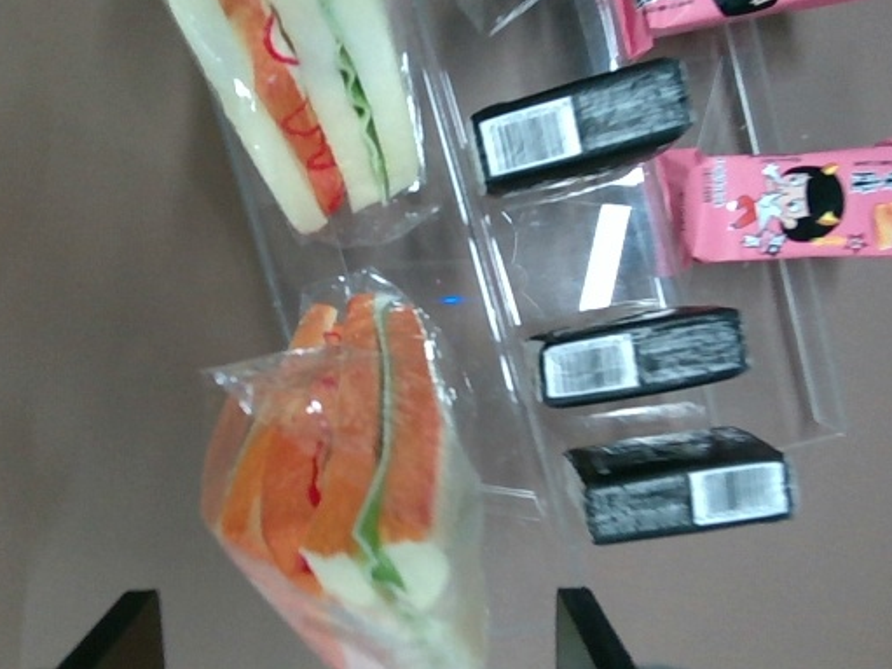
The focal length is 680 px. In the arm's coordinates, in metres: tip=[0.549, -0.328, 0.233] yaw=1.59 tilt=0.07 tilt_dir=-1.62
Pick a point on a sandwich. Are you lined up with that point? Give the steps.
Sandwich: pixel (285, 27)
Going straight down, the gripper lands at: (365, 595)
Gap right in the picture ≈ -0.023 m
Gap up in the picture ≈ 0.139 m
Picture right, in the arm's axes = (cos(yaw), sin(yaw)) = (cos(1.59), sin(1.59)) = (-0.019, 1.000)
Picture up, in the arm's axes = (-sin(yaw), cos(yaw)) = (-1.000, -0.019)
Move = gap right * picture right + gap up * picture up = -0.023 * (-0.019, 1.000) + 0.139 * (-1.000, -0.019) = (-0.139, -0.026) m
Goal = tip + move = (0.549, -0.328) + (-0.139, -0.026) = (0.410, -0.354) m
Length of the move = sqrt((-0.139)^2 + (-0.026)^2) = 0.141 m
Lined up (within 0.02 m)? 0.141 >= 0.02, so no
